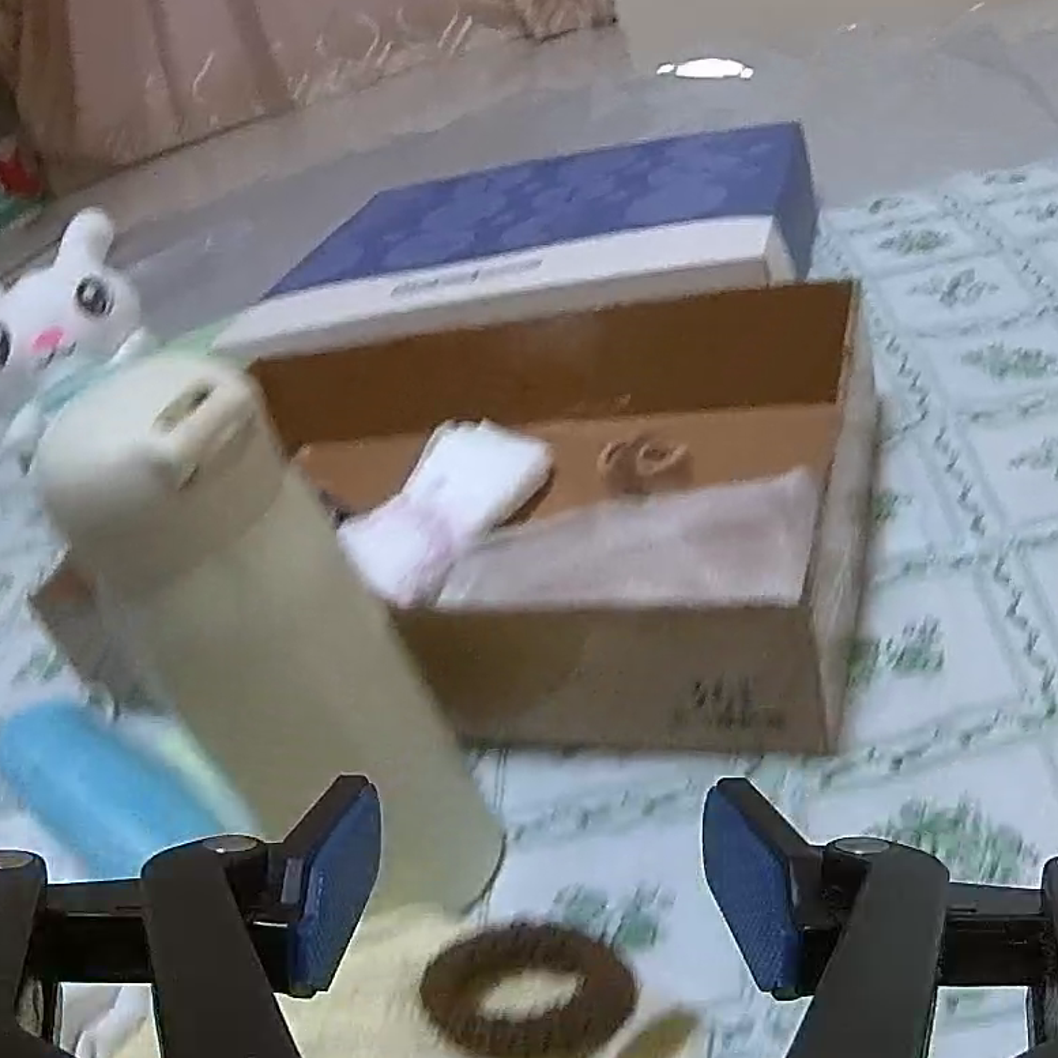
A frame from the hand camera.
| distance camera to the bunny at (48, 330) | 0.600 m |
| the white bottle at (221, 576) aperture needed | 0.061 m |
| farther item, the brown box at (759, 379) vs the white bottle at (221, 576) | the brown box |
